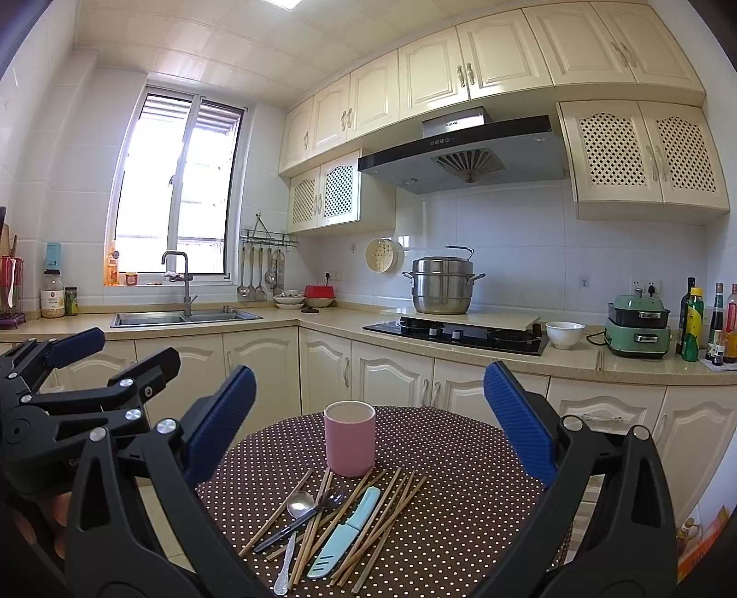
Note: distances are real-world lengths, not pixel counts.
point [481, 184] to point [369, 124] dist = 0.7 m
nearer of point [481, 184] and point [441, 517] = Point [441, 517]
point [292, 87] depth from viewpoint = 1.6 m
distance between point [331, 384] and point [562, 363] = 1.0 m
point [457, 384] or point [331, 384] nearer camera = Point [457, 384]
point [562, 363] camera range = 0.7 m
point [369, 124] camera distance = 1.3 m
